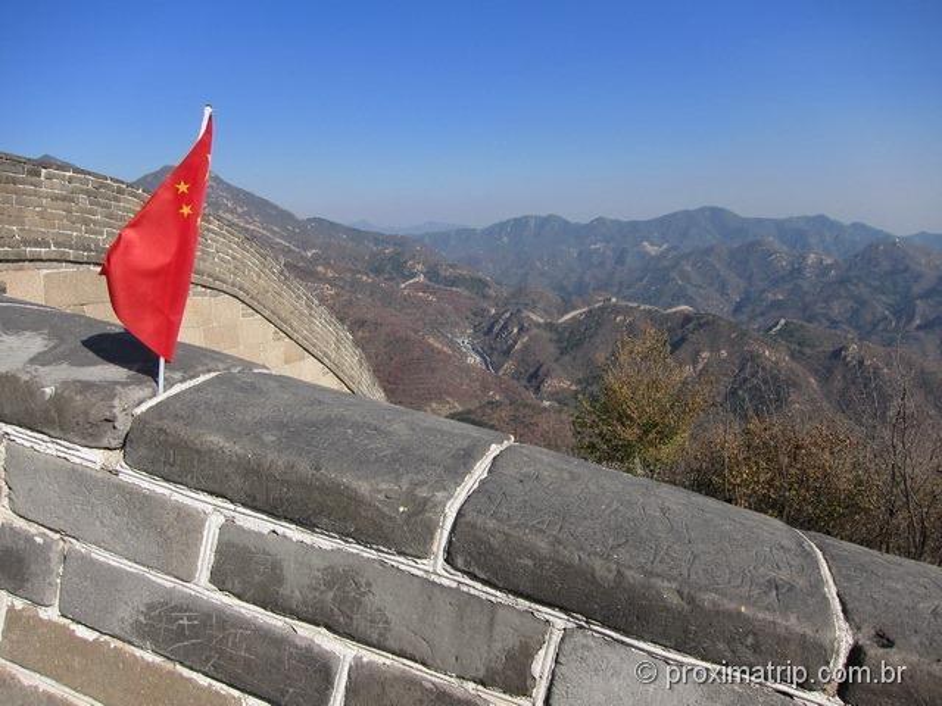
Taking its longest dimension, the metal flagpole at (202, 130) measures about 310 mm.
End to end, the weathered stone block at (646, 561) spans about 327 mm.
The image puts the metal flagpole at (202, 130) at a depth of 924 mm.
The distance separating the metal flagpole at (202, 130) and the chinese flag at (161, 253) is roughly 139 mm.
